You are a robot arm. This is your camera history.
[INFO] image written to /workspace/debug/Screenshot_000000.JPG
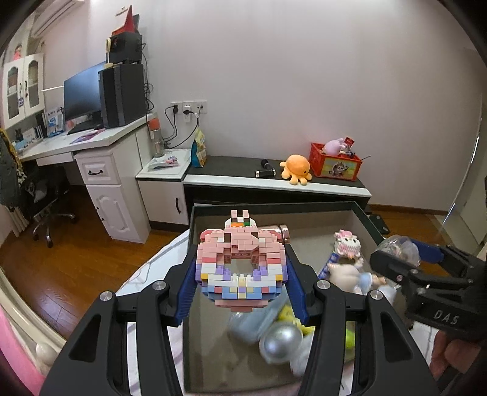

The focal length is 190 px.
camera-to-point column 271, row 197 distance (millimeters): 1045
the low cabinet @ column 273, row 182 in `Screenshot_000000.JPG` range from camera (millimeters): 1028
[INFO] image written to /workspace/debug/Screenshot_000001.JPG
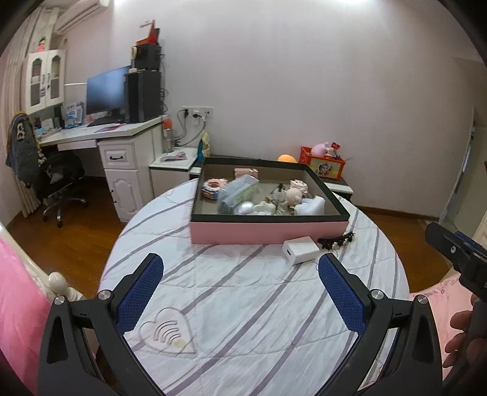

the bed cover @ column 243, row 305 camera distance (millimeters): 212
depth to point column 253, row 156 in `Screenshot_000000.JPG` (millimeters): 1298
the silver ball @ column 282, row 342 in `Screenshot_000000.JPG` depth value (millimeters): 132
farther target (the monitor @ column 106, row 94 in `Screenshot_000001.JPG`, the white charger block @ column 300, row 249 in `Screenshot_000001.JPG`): monitor
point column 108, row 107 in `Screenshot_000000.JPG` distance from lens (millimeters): 764
